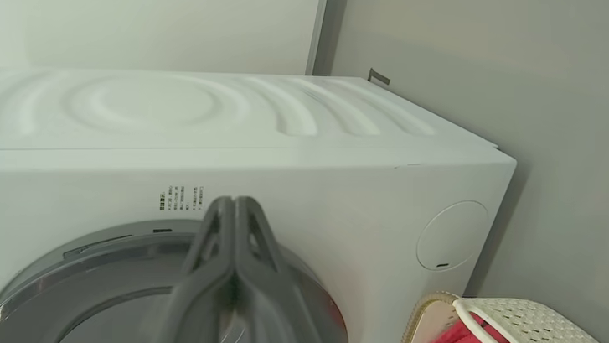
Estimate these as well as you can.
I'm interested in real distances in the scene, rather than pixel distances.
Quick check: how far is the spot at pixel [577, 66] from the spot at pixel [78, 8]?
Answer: 67.5 cm
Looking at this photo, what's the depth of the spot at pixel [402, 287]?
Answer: 47.2 cm
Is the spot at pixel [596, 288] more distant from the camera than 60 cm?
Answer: No
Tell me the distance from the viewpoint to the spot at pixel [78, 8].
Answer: 62.7 cm
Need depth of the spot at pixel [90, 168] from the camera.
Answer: 27.5 cm
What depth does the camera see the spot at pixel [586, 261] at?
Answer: 42.1 cm
